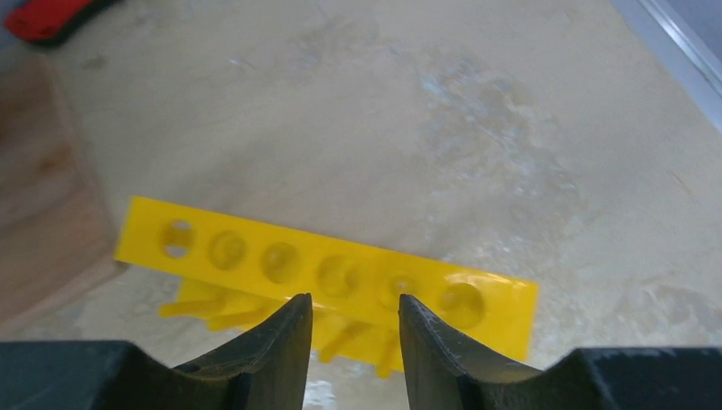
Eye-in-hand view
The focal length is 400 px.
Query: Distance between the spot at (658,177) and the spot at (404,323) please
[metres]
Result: approximately 0.26 metres
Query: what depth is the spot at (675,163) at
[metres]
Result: approximately 0.28 metres
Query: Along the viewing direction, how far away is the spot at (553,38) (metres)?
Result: approximately 0.31 metres
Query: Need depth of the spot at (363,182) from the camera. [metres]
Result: approximately 0.31 metres
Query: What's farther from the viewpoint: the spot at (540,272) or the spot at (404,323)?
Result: the spot at (540,272)
